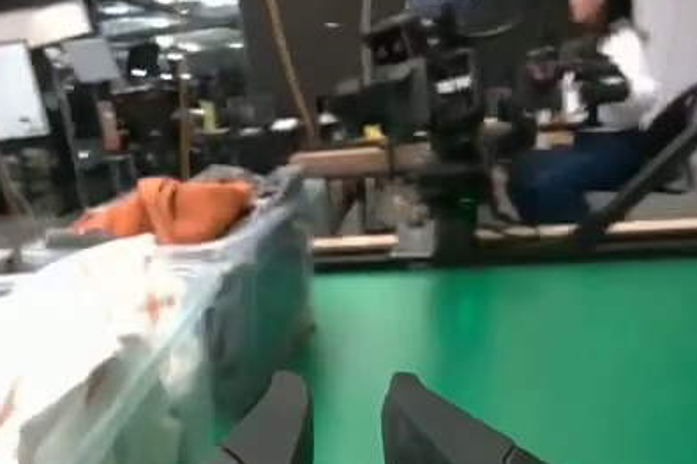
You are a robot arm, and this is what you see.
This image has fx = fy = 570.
To grasp the rust orange towel near (x=186, y=210), the jaws have to slide left.
For the fingertips to be even with the rust orange towel near (x=186, y=210), the arm must advance 39 centimetres.
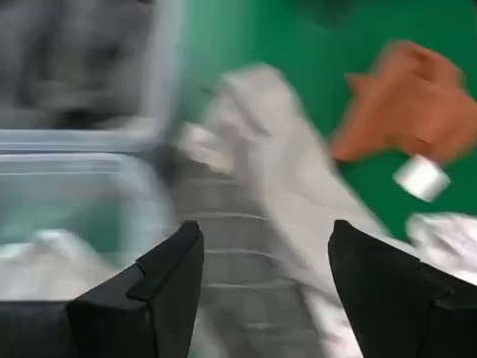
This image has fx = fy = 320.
To grasp the cloth near (x=476, y=248), the jaws have to slide right.
For the fingertips to be even with the cloth near (x=476, y=248), the arm must advance 20 centimetres.
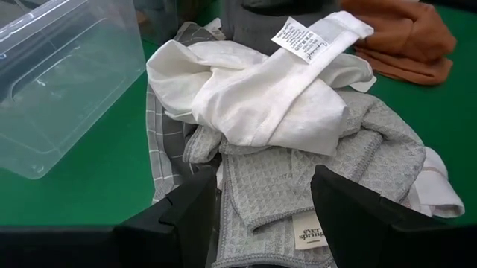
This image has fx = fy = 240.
To grasp the light grey waffle towel near (x=378, y=159), the jaws have to slide right.
For the fingertips to be even with the light grey waffle towel near (x=378, y=159), the arm must advance 7 centimetres.
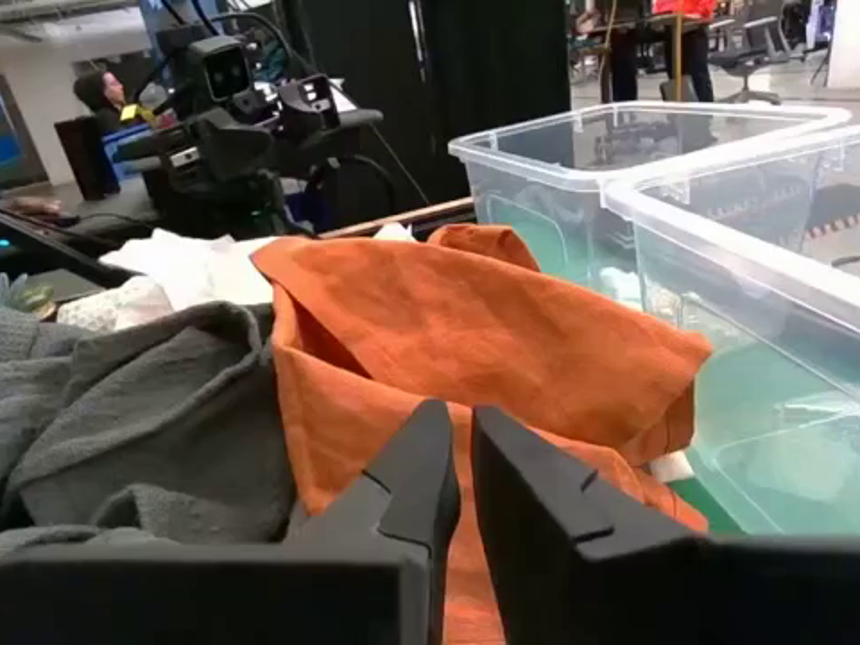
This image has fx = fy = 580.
To grasp the grey towel near (x=120, y=421), the jaws have to slide left.
For the fingertips to be even with the rust orange towel near (x=411, y=321), the arm must advance 14 centimetres.
